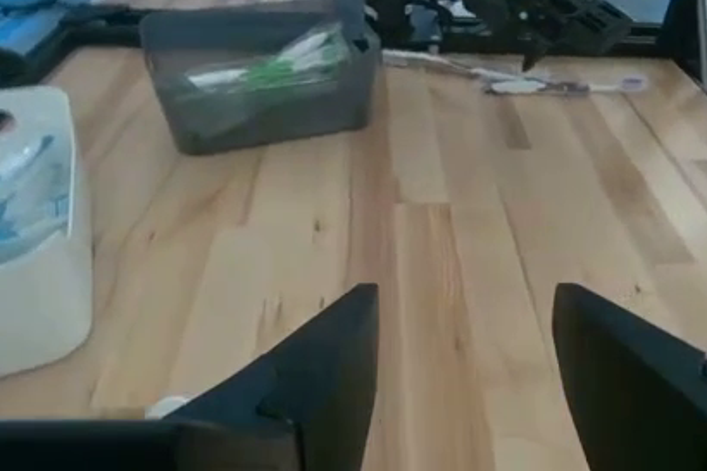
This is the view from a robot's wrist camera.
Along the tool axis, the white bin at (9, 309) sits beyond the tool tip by 0.146 m.
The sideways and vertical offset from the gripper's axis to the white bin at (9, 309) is 0.219 m left and 0.086 m down.
